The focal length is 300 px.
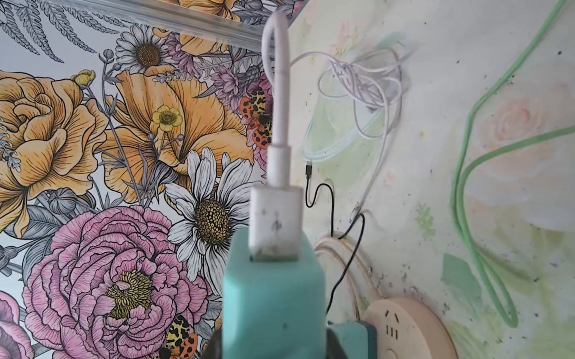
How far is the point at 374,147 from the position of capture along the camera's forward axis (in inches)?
15.21

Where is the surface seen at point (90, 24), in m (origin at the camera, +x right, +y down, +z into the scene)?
(-0.440, -0.324, 0.642)

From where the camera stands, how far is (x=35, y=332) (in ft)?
1.870

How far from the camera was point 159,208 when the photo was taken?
67.5 centimetres

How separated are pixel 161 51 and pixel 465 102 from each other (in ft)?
2.186

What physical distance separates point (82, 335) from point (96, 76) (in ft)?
1.686

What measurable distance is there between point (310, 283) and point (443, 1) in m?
0.334

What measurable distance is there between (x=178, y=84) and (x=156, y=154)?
0.553ft

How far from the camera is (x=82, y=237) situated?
0.611m

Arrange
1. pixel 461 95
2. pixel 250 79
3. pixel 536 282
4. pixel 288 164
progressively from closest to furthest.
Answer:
pixel 288 164, pixel 536 282, pixel 461 95, pixel 250 79

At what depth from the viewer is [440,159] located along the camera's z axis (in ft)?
0.972

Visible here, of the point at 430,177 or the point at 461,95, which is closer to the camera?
the point at 461,95

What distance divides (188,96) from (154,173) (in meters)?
0.190

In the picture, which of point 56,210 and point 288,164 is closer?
point 288,164

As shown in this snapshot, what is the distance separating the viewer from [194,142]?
716 mm

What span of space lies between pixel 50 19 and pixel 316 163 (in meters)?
0.635

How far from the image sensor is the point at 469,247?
264mm

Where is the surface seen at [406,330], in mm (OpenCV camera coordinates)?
(109, 130, 285)

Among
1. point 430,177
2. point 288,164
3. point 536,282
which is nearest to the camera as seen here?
point 288,164

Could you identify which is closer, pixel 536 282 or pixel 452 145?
pixel 536 282

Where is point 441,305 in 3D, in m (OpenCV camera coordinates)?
(0.141, 0.109, 0.285)

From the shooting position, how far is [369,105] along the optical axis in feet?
1.312

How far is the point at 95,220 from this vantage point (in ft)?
2.043
